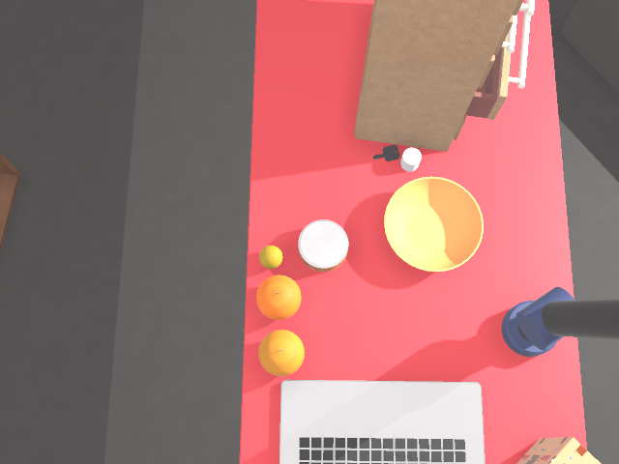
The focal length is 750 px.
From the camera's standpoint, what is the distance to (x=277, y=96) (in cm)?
136.9

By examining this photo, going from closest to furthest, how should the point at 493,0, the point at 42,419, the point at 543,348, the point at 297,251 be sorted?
the point at 493,0
the point at 543,348
the point at 297,251
the point at 42,419

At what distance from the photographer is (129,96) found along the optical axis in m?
2.342

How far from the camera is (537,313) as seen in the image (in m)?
1.109

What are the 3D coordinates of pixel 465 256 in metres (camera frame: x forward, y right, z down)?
(1.253, 0.262, 0.041)

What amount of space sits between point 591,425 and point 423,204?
1122 millimetres

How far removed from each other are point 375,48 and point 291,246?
0.394 metres

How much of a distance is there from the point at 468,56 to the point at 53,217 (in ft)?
5.144

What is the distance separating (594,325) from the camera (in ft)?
3.118

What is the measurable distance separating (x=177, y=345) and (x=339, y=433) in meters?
1.026

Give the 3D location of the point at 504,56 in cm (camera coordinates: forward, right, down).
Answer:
(117.3, 30.6, -27.5)

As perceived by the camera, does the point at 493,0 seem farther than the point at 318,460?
No

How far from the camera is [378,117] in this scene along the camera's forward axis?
4.098ft

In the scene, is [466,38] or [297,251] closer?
[466,38]

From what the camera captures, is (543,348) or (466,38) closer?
(466,38)

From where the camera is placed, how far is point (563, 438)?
1.086m

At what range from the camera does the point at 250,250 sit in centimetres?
128.8

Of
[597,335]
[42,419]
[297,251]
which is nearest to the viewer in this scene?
[597,335]

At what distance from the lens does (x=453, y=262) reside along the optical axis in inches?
49.52

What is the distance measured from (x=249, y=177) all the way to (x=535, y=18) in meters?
1.075

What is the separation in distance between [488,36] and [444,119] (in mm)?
259

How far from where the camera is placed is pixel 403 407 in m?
1.204

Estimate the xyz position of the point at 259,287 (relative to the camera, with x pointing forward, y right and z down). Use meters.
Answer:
(1.220, -0.081, 0.091)
